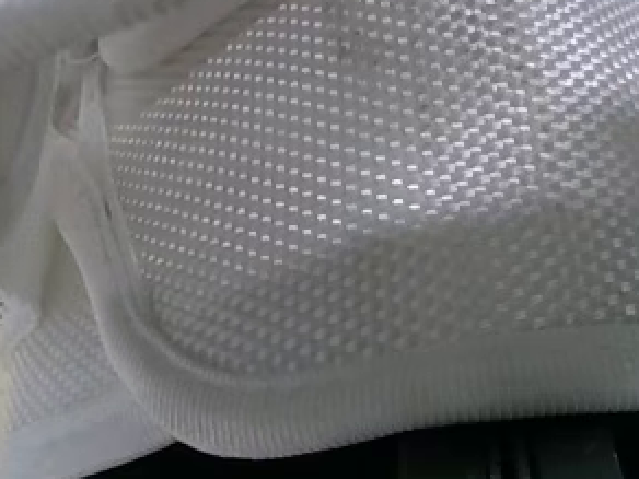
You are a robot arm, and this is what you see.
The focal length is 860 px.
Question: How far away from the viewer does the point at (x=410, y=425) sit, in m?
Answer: 0.067 m

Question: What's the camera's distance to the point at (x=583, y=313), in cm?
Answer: 6.8 cm

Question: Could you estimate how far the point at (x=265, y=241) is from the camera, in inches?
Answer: 3.0 in

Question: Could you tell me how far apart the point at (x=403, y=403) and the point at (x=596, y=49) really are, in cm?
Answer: 3.9 cm

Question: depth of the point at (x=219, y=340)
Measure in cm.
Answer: 7.6 cm

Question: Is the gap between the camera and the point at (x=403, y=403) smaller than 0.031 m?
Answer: no

